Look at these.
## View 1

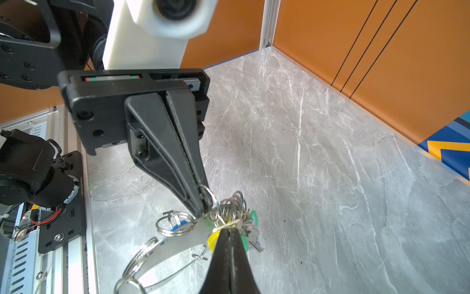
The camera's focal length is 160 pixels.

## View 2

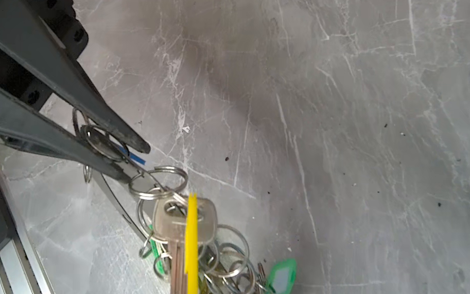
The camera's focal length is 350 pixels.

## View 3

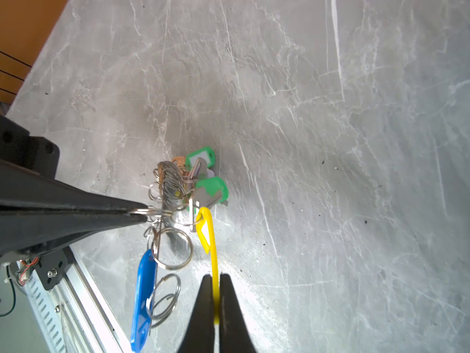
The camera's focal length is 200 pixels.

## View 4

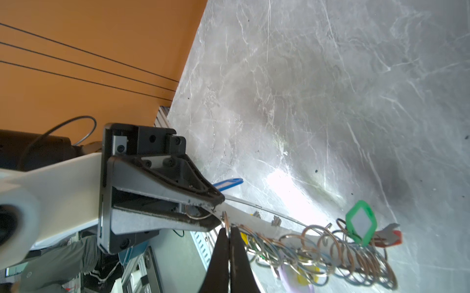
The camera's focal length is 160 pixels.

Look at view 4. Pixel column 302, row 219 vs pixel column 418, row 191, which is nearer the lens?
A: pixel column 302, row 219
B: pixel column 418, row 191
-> B
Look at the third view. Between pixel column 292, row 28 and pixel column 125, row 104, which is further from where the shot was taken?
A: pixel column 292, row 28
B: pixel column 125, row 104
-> B
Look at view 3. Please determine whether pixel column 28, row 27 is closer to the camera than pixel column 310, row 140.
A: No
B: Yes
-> A
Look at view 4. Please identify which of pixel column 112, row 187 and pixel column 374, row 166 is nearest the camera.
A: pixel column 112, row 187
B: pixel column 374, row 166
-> A
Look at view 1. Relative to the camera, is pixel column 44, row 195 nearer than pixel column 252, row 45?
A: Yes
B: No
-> A
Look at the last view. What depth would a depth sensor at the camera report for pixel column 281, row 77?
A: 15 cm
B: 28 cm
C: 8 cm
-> B
